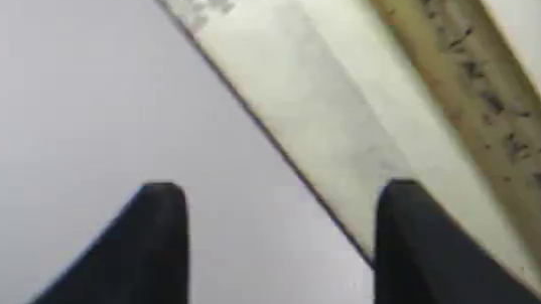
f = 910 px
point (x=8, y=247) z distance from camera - 32 cm
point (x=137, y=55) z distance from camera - 42 cm
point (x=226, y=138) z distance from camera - 42 cm
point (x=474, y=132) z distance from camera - 22 cm
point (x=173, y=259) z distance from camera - 10 cm
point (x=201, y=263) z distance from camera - 37 cm
